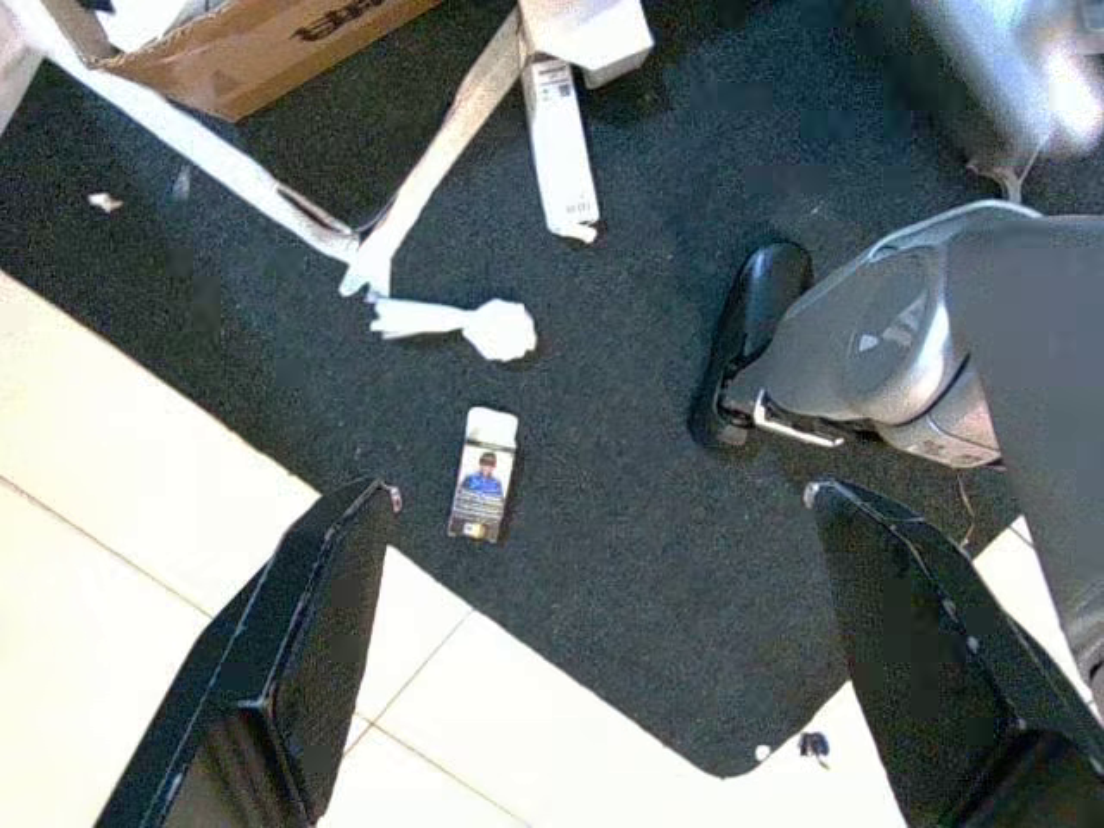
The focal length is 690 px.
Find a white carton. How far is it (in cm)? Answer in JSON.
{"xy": [561, 119], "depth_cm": 55.9}
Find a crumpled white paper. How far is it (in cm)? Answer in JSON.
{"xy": [499, 325], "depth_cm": 59.6}
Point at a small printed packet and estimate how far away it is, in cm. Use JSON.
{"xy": [485, 475], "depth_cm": 63.3}
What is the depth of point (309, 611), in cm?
7.5
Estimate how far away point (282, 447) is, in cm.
64.7
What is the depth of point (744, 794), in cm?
73.9
